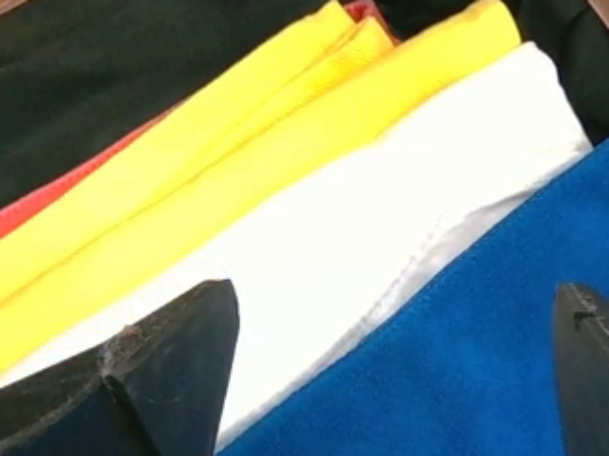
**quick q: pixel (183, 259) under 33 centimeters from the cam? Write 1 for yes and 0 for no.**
1

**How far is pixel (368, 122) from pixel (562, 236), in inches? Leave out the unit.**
2.9

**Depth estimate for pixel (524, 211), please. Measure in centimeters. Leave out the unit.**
25.6

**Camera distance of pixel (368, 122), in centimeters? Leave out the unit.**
27.5

